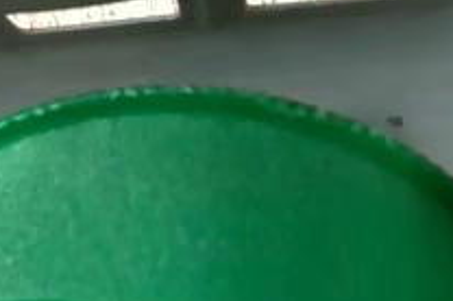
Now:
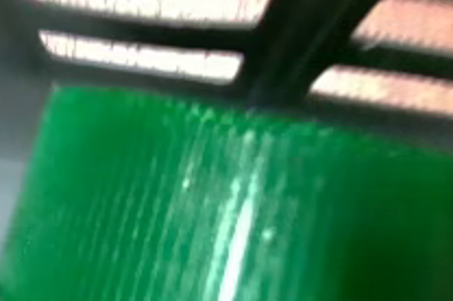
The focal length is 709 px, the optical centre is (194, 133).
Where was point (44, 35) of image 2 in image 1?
[12, 17]
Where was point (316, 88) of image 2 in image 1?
[250, 2]
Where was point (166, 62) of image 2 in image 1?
[118, 13]
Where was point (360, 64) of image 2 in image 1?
out of view
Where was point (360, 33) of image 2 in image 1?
out of view
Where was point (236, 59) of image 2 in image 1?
out of view
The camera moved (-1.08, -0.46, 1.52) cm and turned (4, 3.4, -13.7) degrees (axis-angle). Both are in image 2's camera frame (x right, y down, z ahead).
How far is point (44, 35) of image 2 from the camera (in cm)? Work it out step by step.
In image 1: (12, 17)
Lens distortion: small
With the camera's turn undone = (12, 17) rotated by (-4, -3.4, 13.7) degrees = (-4, 21)
Disparity in x = -4 - 44 = -48 px
Pixels from centre = -4 - 194 = -198 px
Depth = (focal length * move right - pixels from centre * move ahead) / disparity = (709 * (-1.08) - (-198) * 1.52) / (-48) = (-765.72 - (-300.96)) / (-48) = -464.76 / (-48) = 9.7 cm
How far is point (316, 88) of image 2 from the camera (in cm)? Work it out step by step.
In image 1: (250, 2)
Lens distortion: small
With the camera's turn undone = (250, 2) rotated by (-4, -3.4, 13.7) degrees = (231, 64)
Disparity in x = 231 - 316 = -85 px
Pixels from centre = 231 - 194 = 37 px
Depth = (focal length * move right - pixels from centre * move ahead) / disparity = (709 * (-1.08) - 37 * 1.52) / (-85) = (-765.72 - 56.24) / (-85) = -821.96 / (-85) = 9.7 cm
